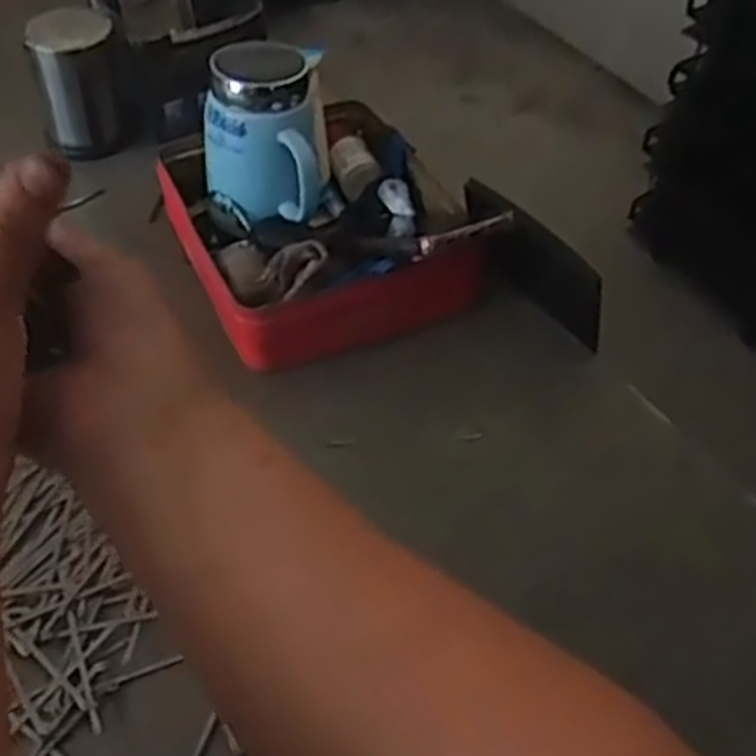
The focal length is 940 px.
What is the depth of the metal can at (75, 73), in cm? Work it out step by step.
Edge pixels: (64, 7), (86, 160)
Physical size ≈ 14.5 cm
Apparent size = sqrt((86 - 64)^2 + (160 - 7)^2) = 155 px
Depth = focal length * physical size / apparent size = 940 * 14.5 / 155 = 87.9 cm
